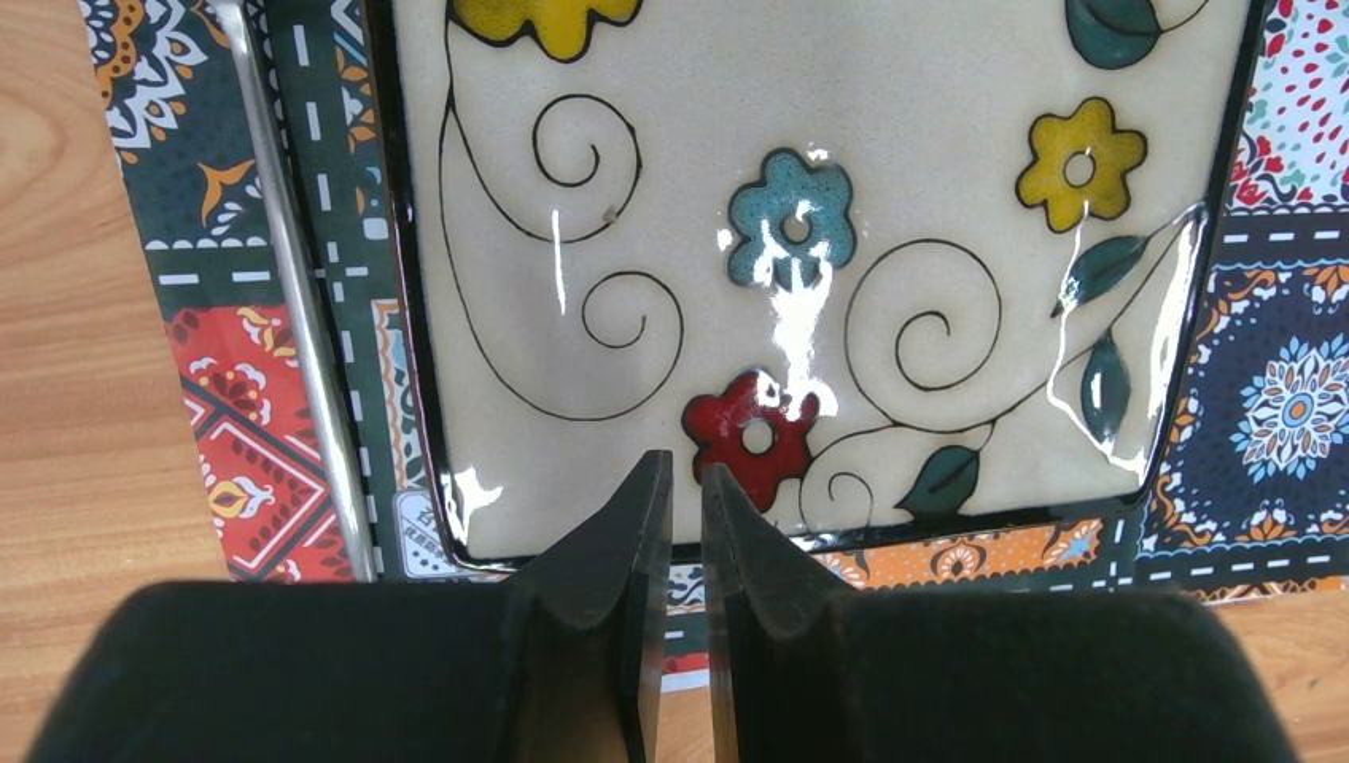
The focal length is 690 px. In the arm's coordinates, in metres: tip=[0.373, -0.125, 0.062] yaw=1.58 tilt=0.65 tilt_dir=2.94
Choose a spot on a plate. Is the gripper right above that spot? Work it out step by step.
Plate: at (807, 231)
Going straight down, the gripper lands at: (663, 424)
Gap right in the image ≈ 0.036 m
Gap up in the image ≈ 0.052 m
Image right, in the arm's axes = (cos(yaw), sin(yaw)) = (cos(1.58), sin(1.58)) = (-0.009, 1.000)
Image up, in the arm's axes = (-sin(yaw), cos(yaw)) = (-1.000, -0.009)
Move = gap right × image right + gap up × image up = 0.036 × (-0.009, 1.000) + 0.052 × (-1.000, -0.009) = (-0.052, 0.036) m
New position = tip + move = (0.373, -0.125) + (-0.052, 0.036) = (0.321, -0.089) m
Distance to move = √((-0.052)² + 0.036²) = 0.063 m
Lined up (within 0.02 m)? 0.063 ≥ 0.02, so no
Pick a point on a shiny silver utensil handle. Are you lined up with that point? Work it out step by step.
Shiny silver utensil handle: at (274, 174)
Going straight down, the gripper lands at: (663, 424)
Gap right in the image ≈ -0.090 m
Gap up in the image ≈ 0.063 m
Image right, in the arm's axes = (cos(yaw), sin(yaw)) = (cos(1.58), sin(1.58)) = (-0.009, 1.000)
Image up, in the arm's axes = (-sin(yaw), cos(yaw)) = (-1.000, -0.009)
Move = gap right × image right + gap up × image up = -0.090 × (-0.009, 1.000) + 0.063 × (-1.000, -0.009) = (-0.062, -0.091) m
New position = tip + move = (0.373, -0.125) + (-0.062, -0.091) = (0.311, -0.216) m
Distance to move = √((-0.062)² + (-0.091)²) = 0.110 m
Lined up (within 0.02 m)? 0.110 ≥ 0.02, so no
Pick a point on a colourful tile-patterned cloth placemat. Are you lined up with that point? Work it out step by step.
Colourful tile-patterned cloth placemat: at (1238, 533)
Going straight down, the gripper lands at: (663, 424)
Gap right in the image ≈ 0.208 m
Gap up in the image ≈ -0.050 m
Image right, in the arm's axes = (cos(yaw), sin(yaw)) = (cos(1.58), sin(1.58)) = (-0.009, 1.000)
Image up, in the arm's axes = (-sin(yaw), cos(yaw)) = (-1.000, -0.009)
Move = gap right × image right + gap up × image up = 0.208 × (-0.009, 1.000) + (-0.050) × (-1.000, -0.009) = (0.048, 0.208) m
New position = tip + move = (0.373, -0.125) + (0.048, 0.208) = (0.421, 0.083) m
Distance to move = √(0.048² + 0.208²) = 0.213 m
Lined up (within 0.02 m)? 0.213 ≥ 0.02, so no
